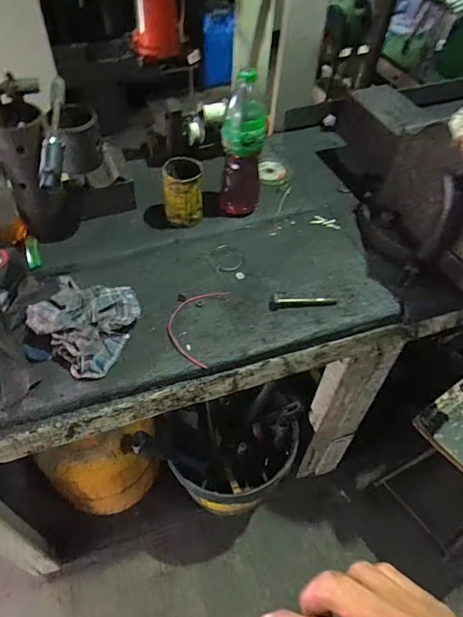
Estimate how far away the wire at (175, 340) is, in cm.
75.4
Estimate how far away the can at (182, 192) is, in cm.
87.2
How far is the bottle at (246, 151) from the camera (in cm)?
83.4
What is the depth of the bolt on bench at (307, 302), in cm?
77.4
